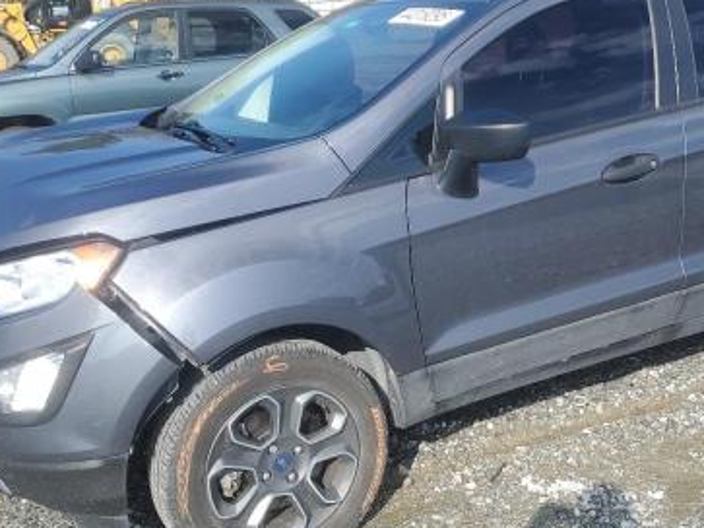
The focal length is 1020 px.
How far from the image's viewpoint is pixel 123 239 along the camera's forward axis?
2.98m

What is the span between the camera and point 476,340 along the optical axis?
3518 mm

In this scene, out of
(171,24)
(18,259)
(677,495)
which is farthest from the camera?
(171,24)

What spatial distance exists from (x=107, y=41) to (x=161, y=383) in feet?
21.9

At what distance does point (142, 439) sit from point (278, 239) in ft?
2.46

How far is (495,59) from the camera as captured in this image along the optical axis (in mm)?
3574

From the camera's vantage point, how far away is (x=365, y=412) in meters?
3.33

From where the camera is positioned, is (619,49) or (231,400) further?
(619,49)

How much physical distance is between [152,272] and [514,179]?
1.28m

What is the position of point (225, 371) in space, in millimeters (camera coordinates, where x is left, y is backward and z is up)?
(373, -3066, -320)

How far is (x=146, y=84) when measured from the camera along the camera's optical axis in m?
9.08

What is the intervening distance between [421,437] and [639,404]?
0.96m

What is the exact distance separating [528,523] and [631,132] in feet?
4.81

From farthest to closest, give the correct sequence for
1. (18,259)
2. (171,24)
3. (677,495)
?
(171,24) > (677,495) > (18,259)

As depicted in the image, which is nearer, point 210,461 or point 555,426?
point 210,461

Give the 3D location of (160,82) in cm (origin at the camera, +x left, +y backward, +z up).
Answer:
(167, -906, 159)

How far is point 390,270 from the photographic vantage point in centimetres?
328

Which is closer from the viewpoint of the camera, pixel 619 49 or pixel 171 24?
pixel 619 49

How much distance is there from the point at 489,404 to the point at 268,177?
1.72 meters

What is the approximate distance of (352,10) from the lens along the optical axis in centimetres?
438

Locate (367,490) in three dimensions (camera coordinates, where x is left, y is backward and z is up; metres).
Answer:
(-0.05, -3.37, -0.75)

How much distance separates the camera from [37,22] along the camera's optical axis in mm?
23730

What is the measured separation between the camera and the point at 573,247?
364 cm
